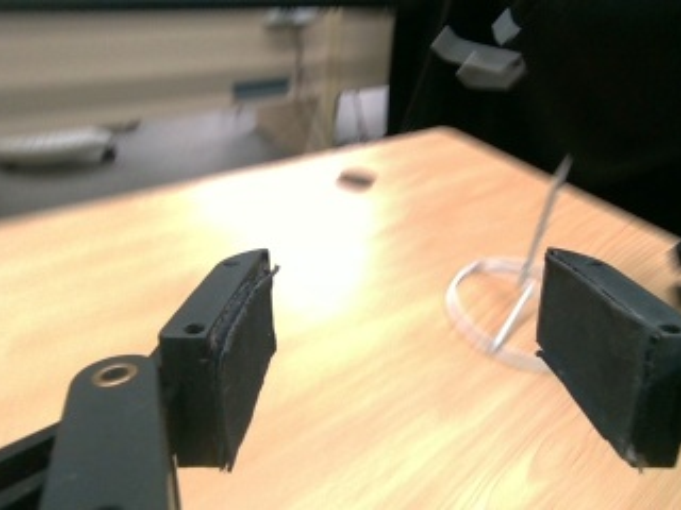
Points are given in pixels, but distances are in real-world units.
**Question:** Pixel (388, 360) is how far from pixel (447, 347)?
**Answer:** 0.05 metres

**Question:** What depth would a depth sensor at the camera report for pixel (39, 205)?
**Answer:** 1.49 metres

**Question:** From the camera's point of view, how much farther is pixel (160, 26) than pixel (528, 188)?
**Answer:** 0.66 metres

